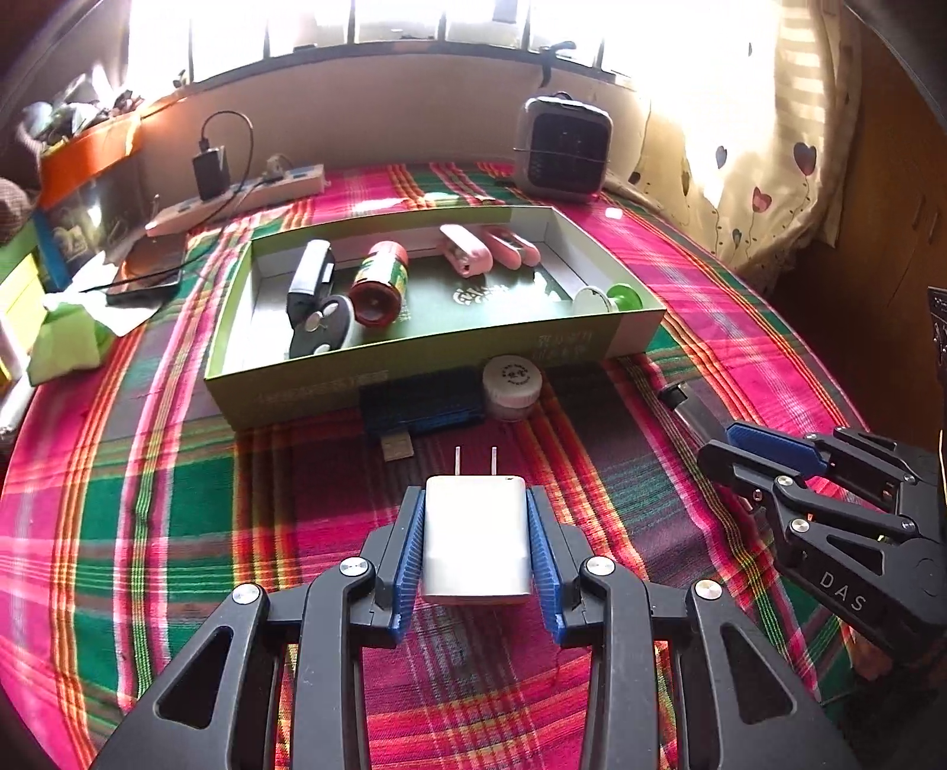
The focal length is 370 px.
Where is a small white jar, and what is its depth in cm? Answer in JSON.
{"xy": [512, 385], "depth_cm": 15.8}
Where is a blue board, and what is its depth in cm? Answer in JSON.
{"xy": [421, 406], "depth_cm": 15.3}
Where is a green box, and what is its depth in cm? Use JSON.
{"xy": [427, 356], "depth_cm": 15.5}
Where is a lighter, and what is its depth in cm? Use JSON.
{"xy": [687, 406], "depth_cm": 16.0}
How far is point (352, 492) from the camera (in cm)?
13.9
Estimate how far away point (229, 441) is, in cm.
14.5
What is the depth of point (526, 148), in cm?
34.9
